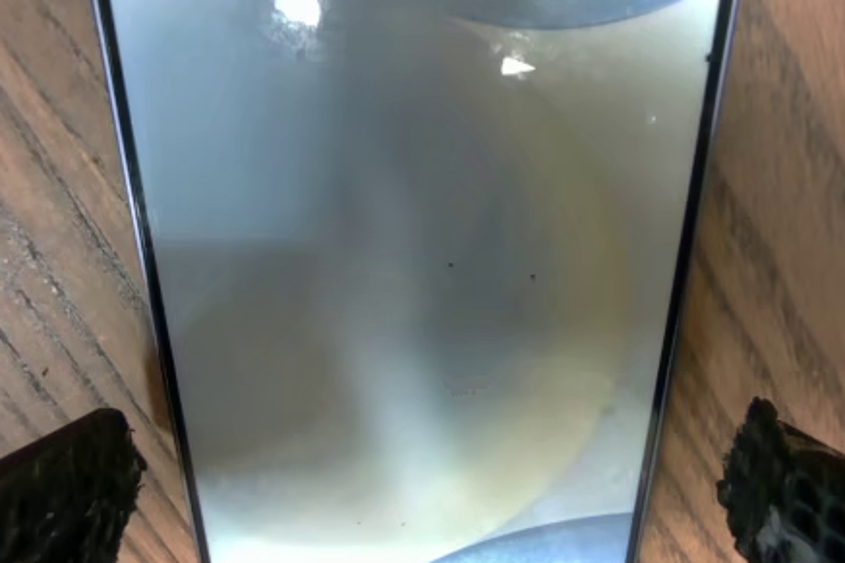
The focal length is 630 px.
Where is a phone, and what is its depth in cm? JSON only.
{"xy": [416, 51], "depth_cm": 8.5}
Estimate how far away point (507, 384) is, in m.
0.102
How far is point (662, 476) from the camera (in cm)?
11.6
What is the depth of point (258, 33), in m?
0.082
